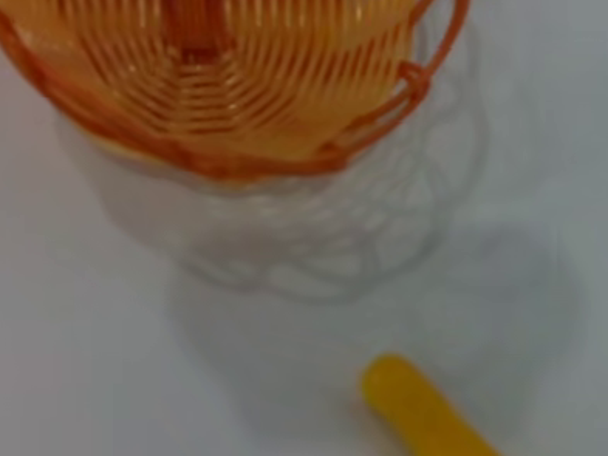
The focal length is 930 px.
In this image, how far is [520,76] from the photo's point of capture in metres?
0.271

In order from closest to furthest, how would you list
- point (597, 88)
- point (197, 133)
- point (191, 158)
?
point (191, 158) → point (197, 133) → point (597, 88)

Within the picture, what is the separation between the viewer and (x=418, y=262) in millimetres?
243

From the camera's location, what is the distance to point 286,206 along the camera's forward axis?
0.241 meters

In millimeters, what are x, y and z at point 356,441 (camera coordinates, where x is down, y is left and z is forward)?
(50, -12, 223)

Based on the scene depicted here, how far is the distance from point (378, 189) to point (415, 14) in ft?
0.152

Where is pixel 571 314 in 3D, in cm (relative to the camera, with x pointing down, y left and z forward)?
(2.2, -6.9, 24.7)

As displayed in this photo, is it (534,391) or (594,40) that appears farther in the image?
(594,40)

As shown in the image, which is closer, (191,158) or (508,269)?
(191,158)

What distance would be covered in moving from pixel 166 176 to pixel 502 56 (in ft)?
0.346

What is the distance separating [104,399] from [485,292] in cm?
9.9

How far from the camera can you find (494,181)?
0.257 m

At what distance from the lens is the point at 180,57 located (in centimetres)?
24.0

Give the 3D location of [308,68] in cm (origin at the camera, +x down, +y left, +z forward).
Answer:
(-4.2, -0.1, 24.3)

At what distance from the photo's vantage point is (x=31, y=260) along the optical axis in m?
0.221

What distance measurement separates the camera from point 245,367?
8.79 inches

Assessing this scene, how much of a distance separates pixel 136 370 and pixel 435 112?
109 mm

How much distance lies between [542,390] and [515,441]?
1.5cm

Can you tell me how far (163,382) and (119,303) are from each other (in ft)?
0.070

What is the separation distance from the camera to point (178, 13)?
0.808 ft

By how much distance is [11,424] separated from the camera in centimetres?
20.7

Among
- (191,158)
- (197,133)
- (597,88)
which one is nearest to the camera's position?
(191,158)
